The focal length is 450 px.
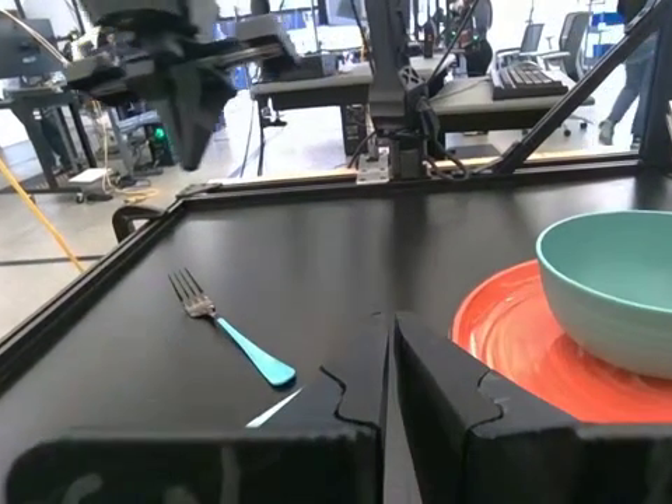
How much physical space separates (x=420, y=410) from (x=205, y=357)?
0.322m

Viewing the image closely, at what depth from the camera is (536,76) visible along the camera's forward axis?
3.294 feet

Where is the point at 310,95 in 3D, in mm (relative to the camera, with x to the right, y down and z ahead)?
(-61, -368, 1075)

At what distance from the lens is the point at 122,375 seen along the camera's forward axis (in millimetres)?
366

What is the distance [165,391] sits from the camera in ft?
1.124

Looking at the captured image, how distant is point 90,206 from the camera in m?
3.785

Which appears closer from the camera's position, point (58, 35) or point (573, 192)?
point (573, 192)

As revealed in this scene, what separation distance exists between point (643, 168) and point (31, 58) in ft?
14.380

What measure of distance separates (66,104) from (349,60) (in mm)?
3706

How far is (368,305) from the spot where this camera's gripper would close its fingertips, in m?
0.305

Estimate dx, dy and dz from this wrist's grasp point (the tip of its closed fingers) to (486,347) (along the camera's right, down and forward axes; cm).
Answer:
(9.2, 4.8, 20.6)

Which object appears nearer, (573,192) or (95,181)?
(573,192)

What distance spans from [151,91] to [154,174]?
13.907ft

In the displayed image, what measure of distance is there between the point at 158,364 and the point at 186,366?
25mm

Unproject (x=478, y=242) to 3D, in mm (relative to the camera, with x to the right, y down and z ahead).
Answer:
(157, -10, 496)

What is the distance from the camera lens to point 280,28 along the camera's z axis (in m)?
0.331

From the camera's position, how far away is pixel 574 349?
0.310 m

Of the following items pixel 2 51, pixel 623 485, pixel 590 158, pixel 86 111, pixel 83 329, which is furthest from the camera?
pixel 86 111

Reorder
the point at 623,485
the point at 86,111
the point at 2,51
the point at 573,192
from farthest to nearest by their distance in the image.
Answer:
1. the point at 86,111
2. the point at 2,51
3. the point at 573,192
4. the point at 623,485

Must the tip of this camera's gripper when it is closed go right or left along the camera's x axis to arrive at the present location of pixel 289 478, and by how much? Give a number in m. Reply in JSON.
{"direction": "left", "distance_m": 0.017}

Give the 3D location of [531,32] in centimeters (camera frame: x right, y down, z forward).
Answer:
(190.8, -213.9, 435.2)

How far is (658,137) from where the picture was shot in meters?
0.609

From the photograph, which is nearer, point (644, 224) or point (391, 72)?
point (644, 224)

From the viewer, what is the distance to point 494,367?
0.299 meters

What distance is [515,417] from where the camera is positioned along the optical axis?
5.8 centimetres

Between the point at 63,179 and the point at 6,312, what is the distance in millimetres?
2226

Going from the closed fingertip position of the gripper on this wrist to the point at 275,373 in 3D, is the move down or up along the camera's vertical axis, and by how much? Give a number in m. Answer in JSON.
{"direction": "down", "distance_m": 0.070}
